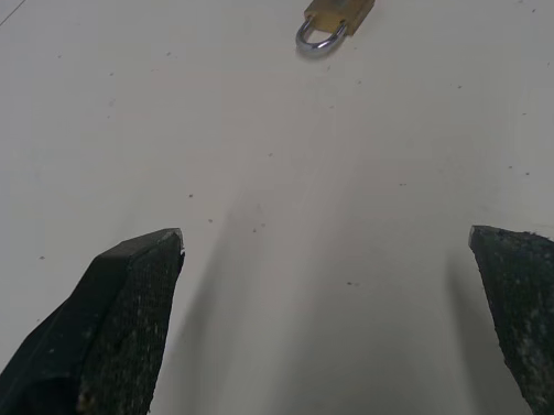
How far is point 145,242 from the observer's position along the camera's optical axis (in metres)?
0.089

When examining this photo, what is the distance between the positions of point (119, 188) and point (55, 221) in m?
0.027

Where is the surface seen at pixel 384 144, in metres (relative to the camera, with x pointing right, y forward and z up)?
(0.037, 0.147, 0.021)

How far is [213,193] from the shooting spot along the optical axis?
0.508 ft

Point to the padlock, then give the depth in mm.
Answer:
[335,11], 178 mm

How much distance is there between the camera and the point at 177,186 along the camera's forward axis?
0.525 ft

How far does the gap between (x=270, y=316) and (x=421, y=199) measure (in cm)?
5.8

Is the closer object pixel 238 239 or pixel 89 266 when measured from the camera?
pixel 89 266

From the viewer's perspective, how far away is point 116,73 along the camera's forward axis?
0.204 metres

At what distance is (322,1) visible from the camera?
183 mm

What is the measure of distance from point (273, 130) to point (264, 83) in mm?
26

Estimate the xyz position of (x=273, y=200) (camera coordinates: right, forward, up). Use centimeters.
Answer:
(-0.1, 14.7, 0.2)

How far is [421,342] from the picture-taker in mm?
113

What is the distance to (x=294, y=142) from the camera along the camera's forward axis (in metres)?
0.157

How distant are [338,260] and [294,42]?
0.104 meters

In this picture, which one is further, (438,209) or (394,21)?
(394,21)

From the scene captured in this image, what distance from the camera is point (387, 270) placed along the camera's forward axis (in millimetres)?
125

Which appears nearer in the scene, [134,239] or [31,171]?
[134,239]
